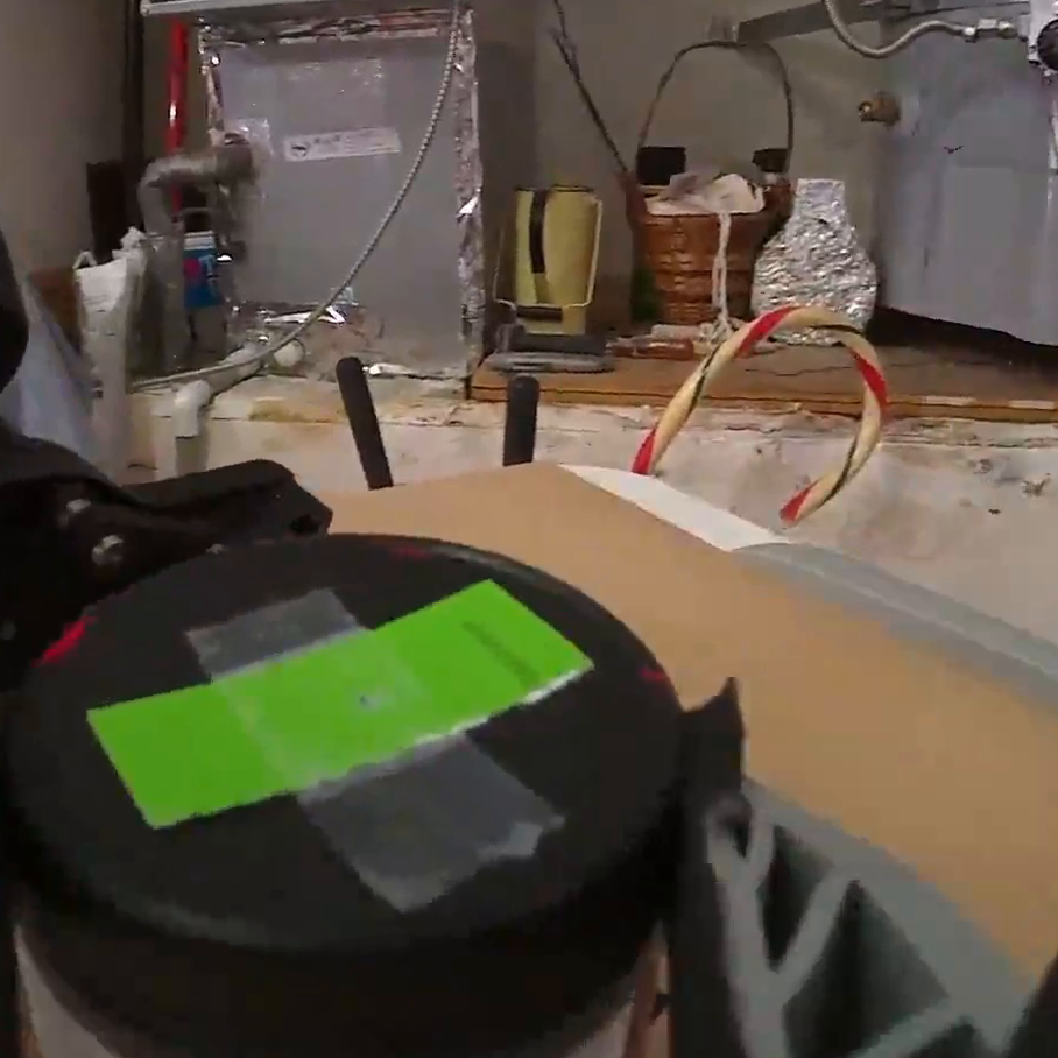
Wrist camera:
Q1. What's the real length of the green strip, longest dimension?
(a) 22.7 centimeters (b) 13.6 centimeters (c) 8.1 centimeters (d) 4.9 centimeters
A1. (d)

